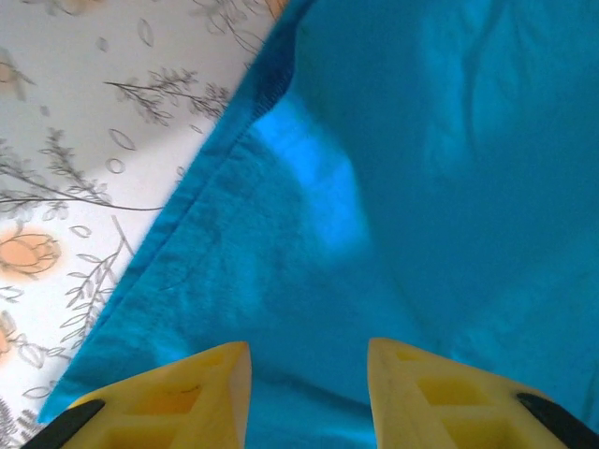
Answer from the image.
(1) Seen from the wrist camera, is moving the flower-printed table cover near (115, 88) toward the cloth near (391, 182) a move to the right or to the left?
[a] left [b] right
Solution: b
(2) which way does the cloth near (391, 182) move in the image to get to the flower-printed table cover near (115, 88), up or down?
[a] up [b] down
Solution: a
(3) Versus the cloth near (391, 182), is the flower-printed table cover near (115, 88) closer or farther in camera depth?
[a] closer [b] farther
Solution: a
